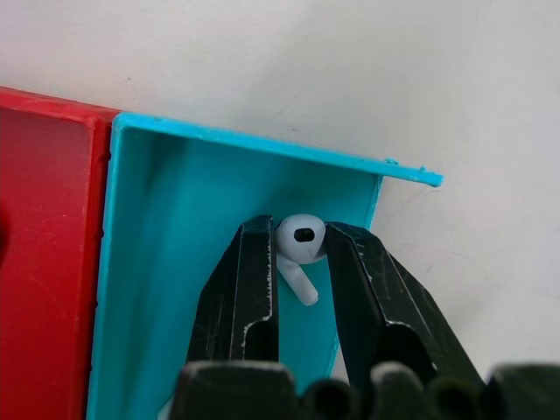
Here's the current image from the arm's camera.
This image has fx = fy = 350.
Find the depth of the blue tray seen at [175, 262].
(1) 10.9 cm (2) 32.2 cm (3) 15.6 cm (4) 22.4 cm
1
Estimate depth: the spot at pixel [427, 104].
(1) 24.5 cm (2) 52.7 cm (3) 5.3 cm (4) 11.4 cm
4
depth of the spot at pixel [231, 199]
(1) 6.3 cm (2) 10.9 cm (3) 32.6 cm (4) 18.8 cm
2
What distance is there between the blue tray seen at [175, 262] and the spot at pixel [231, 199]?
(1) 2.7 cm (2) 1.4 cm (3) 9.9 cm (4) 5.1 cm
1
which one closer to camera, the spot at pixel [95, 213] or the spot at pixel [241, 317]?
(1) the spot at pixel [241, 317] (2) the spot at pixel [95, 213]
1
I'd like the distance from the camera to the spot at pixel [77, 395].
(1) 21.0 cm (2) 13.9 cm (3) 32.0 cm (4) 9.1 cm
4
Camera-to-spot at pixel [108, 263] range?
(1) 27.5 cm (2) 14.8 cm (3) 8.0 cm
3
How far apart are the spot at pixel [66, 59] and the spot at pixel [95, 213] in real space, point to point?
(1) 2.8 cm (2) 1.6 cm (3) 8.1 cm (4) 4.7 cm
4
